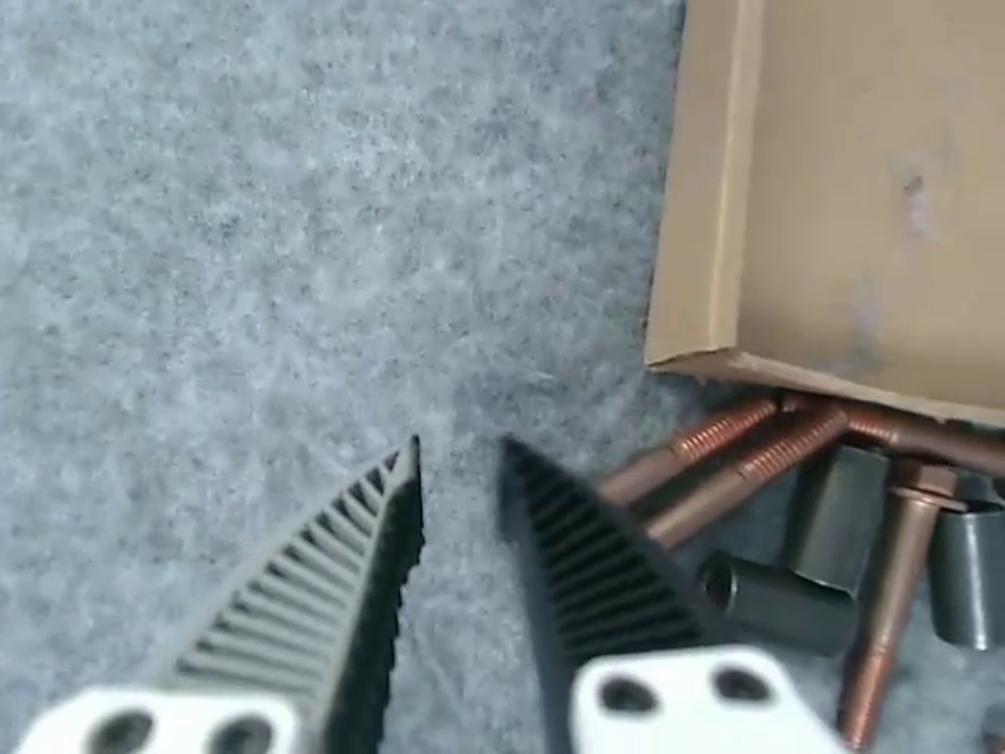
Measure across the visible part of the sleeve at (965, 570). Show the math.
Real size ≈ 2.9 cm
Endpoints: (965, 512), (965, 647)
Size in pixels = 647 - 512 = 135 px
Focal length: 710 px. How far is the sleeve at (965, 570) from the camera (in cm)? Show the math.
Distance = focal length · real size / size in pixels = 710 · 2.9 / 135 = 15.3 cm
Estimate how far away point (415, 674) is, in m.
0.162
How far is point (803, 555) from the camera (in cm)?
15.0
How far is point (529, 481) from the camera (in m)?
0.116
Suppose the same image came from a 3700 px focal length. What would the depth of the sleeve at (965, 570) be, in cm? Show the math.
Distance = focal length · real size / size in pixels = 3700 · 2.9 / 135 = 79.5 cm
